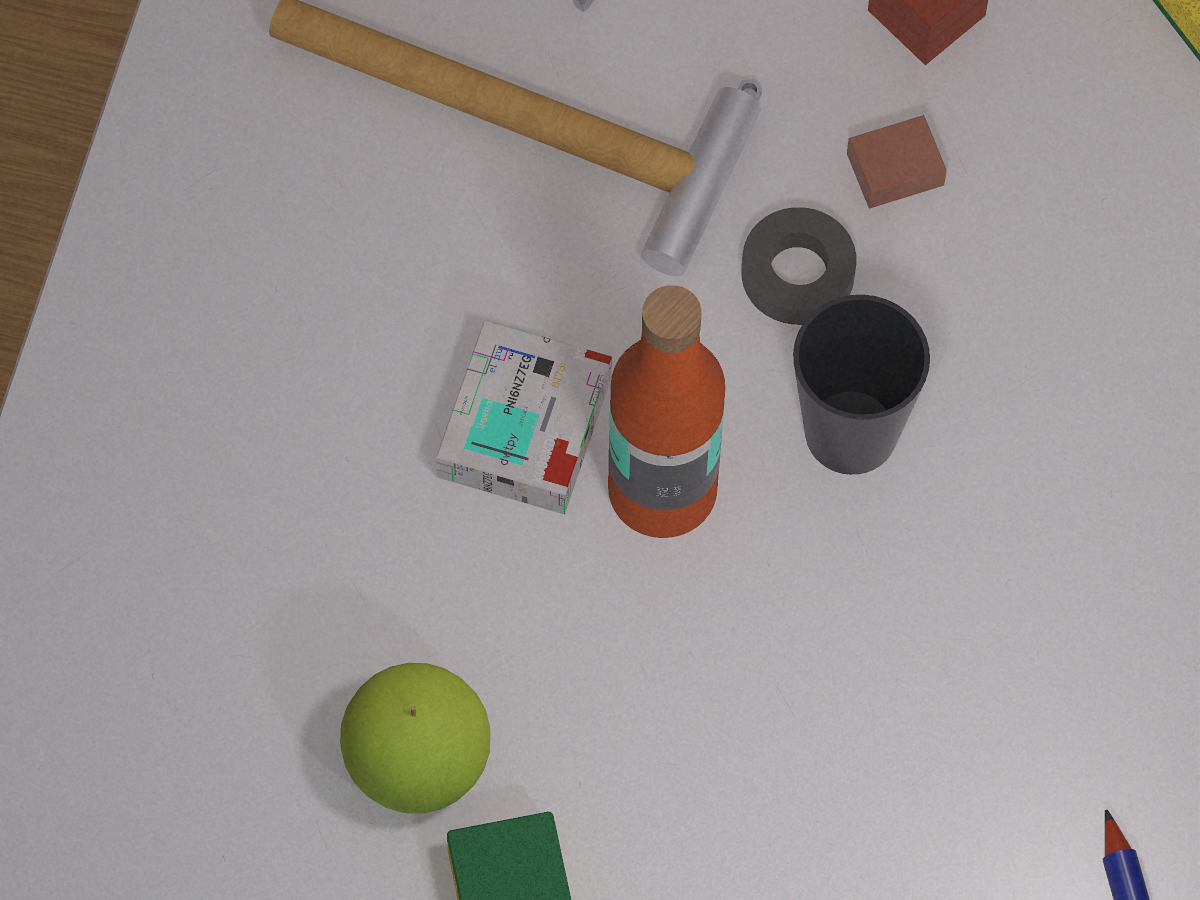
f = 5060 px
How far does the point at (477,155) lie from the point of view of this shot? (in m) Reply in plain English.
I'd say 2.85 metres.

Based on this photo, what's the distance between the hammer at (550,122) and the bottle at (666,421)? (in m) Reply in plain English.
Straight line: 0.27 metres.

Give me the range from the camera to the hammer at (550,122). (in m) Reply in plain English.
The camera is 2.83 metres from the hammer at (550,122).

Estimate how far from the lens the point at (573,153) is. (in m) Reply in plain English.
It's about 2.84 metres away.

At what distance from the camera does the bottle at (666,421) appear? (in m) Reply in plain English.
I'd estimate 2.62 metres.

